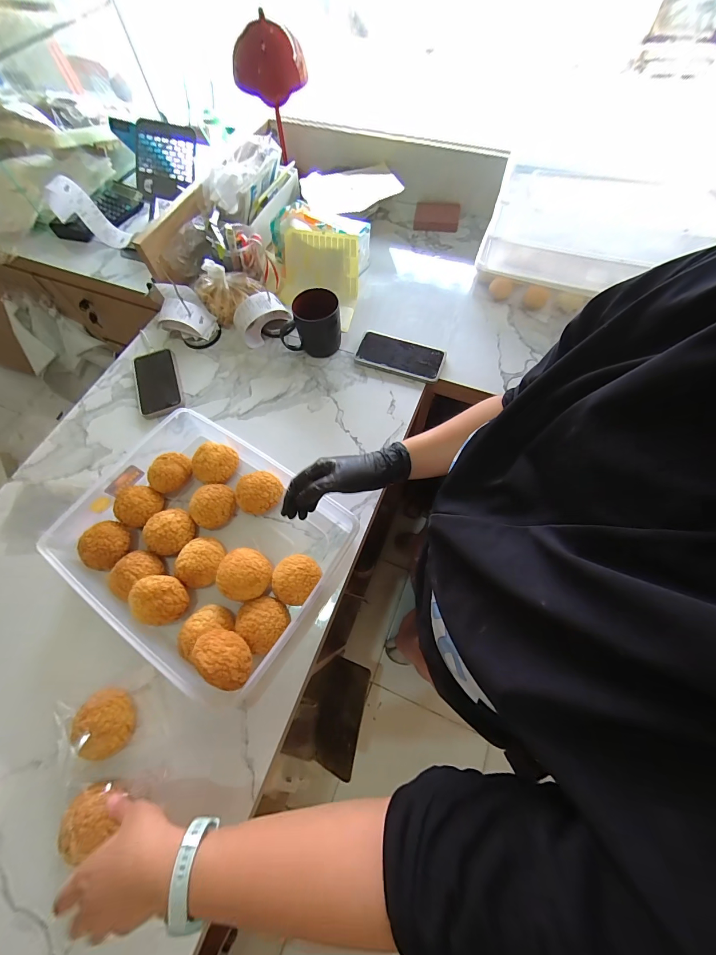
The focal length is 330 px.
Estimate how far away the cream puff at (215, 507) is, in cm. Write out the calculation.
Edges: (188, 506), (236, 506)
True size ≈ 7.5 cm
Size in pixels = 236 − 188 = 48 px
Depth = focal length × true size ÷ size in pixels = 330 × 7.5 ÷ 48 = 51.6 cm
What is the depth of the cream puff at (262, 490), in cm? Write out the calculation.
Edges: (234, 493), (283, 493)
True size ≈ 7.7 cm
Size in pixels = 283 − 234 = 49 px
Depth = focal length × true size ÷ size in pixels = 330 × 7.7 ÷ 49 = 51.9 cm
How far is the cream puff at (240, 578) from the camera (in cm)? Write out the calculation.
Edges: (216, 575), (272, 575)
True size ≈ 7.9 cm
Size in pixels = 272 − 216 = 56 px
Depth = focal length × true size ÷ size in pixels = 330 × 7.9 ÷ 56 = 46.6 cm
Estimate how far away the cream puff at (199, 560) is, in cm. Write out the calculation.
Edges: (175, 559), (223, 559)
True size ≈ 6.9 cm
Size in pixels = 223 − 175 = 48 px
Depth = focal length × true size ÷ size in pixels = 330 × 6.9 ÷ 48 = 47.4 cm
